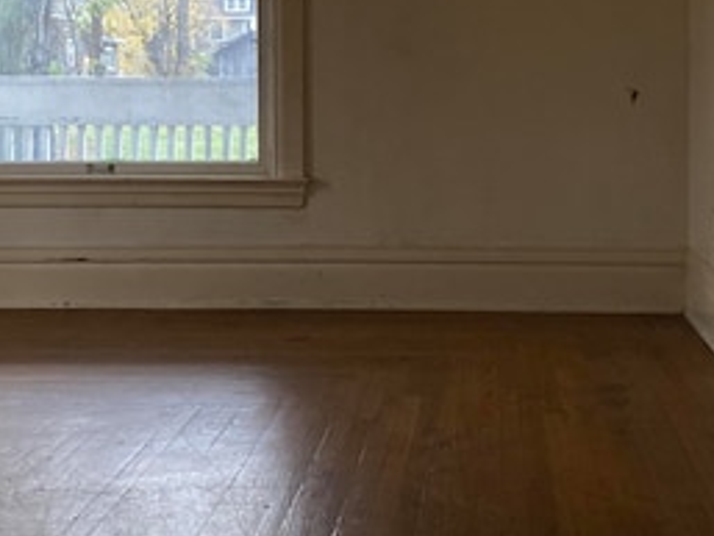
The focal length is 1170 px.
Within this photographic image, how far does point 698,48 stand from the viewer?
3.95m

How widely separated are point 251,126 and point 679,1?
1.62 meters

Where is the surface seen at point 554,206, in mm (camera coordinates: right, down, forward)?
(718, -226, 4245)

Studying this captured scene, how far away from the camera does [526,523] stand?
7.05 feet

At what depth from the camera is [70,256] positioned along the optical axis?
4463mm

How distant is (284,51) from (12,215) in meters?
1.21

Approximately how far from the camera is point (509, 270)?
4271 millimetres

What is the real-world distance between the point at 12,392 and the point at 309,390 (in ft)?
2.59

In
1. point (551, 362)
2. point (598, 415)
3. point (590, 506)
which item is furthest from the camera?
point (551, 362)

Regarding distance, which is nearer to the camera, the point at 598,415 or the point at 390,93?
the point at 598,415

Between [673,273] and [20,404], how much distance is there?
7.58ft

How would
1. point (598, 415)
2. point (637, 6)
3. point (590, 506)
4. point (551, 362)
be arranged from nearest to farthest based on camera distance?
point (590, 506) → point (598, 415) → point (551, 362) → point (637, 6)

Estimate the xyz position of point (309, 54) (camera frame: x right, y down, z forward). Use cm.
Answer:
(-17, -79, 424)

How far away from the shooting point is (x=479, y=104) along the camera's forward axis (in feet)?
13.9

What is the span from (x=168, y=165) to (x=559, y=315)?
1.55 metres

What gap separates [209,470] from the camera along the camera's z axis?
97.3 inches

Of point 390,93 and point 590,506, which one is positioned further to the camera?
point 390,93

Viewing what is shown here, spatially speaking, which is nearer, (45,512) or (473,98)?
(45,512)

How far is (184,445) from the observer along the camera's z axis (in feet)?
8.72

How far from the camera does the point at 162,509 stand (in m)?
2.25

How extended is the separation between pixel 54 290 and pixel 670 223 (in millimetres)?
2292

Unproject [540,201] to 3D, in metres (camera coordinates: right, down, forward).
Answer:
(0.67, -0.25, 4.25)

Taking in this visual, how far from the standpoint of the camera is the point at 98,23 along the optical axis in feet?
14.2
